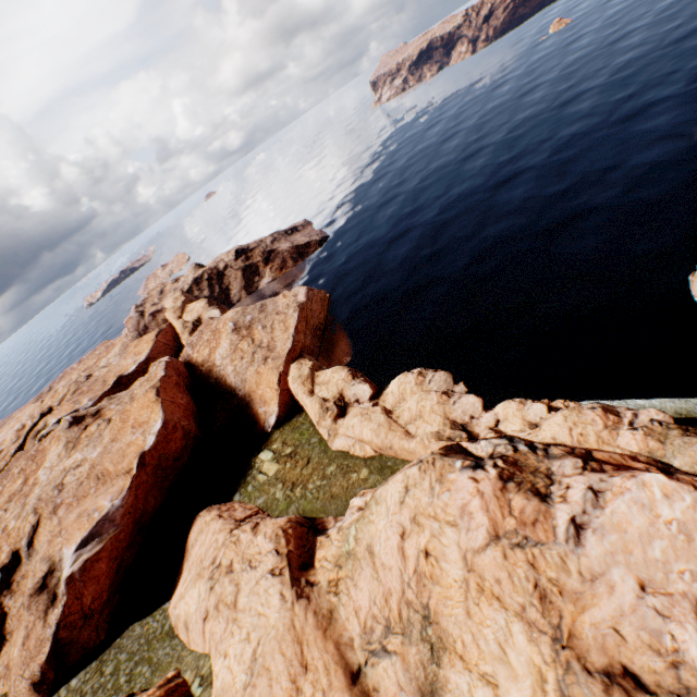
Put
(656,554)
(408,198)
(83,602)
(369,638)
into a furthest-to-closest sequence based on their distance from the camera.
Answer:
(408,198)
(83,602)
(369,638)
(656,554)

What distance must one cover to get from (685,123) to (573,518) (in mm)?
59441

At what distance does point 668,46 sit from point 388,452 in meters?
92.3

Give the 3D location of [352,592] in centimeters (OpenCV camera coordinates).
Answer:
(23, 1470, 2095)

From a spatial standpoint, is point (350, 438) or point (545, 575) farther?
point (350, 438)

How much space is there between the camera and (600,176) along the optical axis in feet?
158

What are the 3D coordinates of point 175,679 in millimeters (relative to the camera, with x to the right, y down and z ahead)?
(-11106, 21266, 22422)

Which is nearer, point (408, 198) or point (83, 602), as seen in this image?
point (83, 602)

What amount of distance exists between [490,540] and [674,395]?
19832 mm

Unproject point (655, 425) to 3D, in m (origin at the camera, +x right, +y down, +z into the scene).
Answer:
(19.38, 4.85, 22.03)

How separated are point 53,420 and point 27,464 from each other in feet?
27.2

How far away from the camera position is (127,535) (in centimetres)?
3197

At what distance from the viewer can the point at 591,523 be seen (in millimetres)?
16688

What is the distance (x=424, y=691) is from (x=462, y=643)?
2885 millimetres

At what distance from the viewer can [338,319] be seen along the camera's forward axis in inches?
2228

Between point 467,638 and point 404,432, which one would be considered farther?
point 404,432

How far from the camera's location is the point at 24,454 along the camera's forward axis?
52281mm

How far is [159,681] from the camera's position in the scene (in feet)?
75.3

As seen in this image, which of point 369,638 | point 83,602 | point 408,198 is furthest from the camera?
point 408,198

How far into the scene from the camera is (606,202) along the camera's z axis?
144 ft

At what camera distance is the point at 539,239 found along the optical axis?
4547cm

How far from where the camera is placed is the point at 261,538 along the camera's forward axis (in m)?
25.2

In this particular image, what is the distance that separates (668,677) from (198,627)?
25.5m
